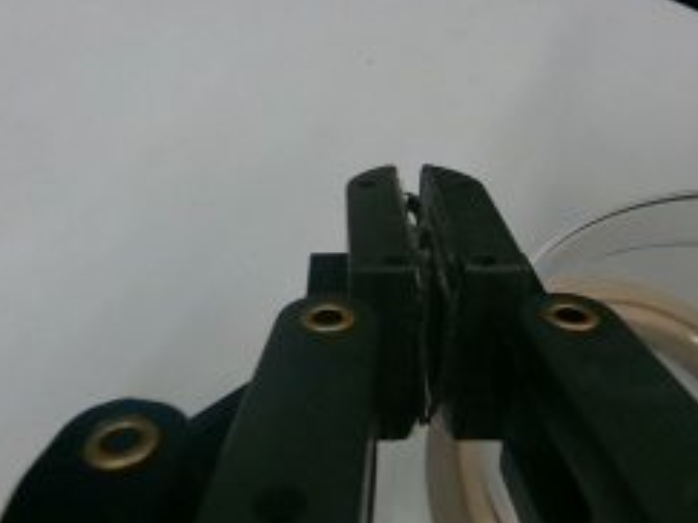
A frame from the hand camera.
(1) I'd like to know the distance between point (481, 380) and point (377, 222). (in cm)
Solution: 2.8 cm.
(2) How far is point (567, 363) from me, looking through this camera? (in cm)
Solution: 6.6 cm.
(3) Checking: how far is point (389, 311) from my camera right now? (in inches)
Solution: 3.3 in.
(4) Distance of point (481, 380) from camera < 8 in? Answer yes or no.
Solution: Yes.
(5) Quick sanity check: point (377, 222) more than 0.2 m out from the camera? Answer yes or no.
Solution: No.
